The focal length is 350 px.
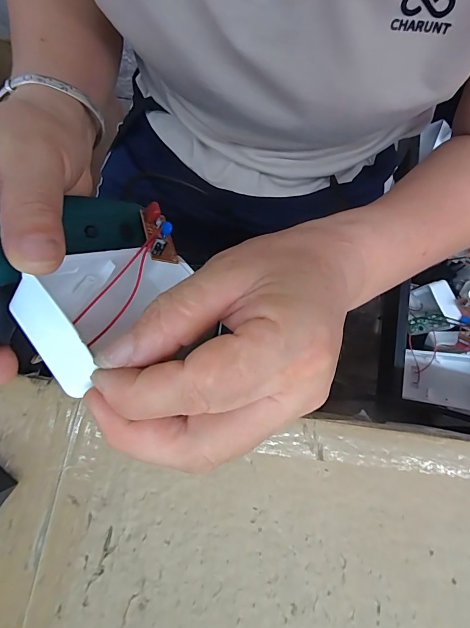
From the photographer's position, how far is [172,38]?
19.1 centimetres

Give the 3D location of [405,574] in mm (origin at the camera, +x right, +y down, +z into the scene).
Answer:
(93, 134, 206)

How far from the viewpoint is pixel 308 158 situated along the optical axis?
28.7 centimetres

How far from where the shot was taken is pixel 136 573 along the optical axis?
219 millimetres

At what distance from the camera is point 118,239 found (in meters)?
0.20

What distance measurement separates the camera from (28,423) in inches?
9.16

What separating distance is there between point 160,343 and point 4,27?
5.888 feet

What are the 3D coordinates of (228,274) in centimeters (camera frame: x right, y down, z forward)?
(-0.2, -1.7, 13.3)

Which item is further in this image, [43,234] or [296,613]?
[296,613]

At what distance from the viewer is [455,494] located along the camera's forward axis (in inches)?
8.20

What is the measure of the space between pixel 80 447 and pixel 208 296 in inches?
5.77

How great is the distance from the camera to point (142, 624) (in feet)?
0.71

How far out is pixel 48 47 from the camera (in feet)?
0.68

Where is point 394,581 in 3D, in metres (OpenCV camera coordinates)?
(0.086, 0.137, 0.206)

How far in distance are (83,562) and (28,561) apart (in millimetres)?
29

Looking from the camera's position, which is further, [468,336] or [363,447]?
[468,336]

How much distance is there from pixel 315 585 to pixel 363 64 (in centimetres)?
28.3

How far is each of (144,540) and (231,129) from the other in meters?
0.27

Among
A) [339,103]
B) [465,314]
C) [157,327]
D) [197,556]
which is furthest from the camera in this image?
[465,314]

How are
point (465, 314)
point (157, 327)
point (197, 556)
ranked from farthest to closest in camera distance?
point (465, 314), point (197, 556), point (157, 327)

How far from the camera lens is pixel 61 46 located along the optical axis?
208mm

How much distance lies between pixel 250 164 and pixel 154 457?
26.0cm

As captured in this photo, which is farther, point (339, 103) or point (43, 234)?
point (339, 103)
